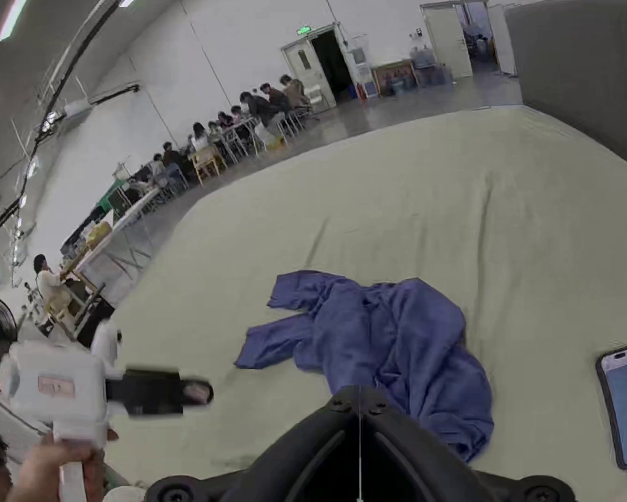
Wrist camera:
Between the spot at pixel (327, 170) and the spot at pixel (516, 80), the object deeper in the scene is the spot at pixel (516, 80).
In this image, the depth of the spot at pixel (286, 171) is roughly 1220 mm.
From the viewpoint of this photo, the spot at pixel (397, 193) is 636 mm away.
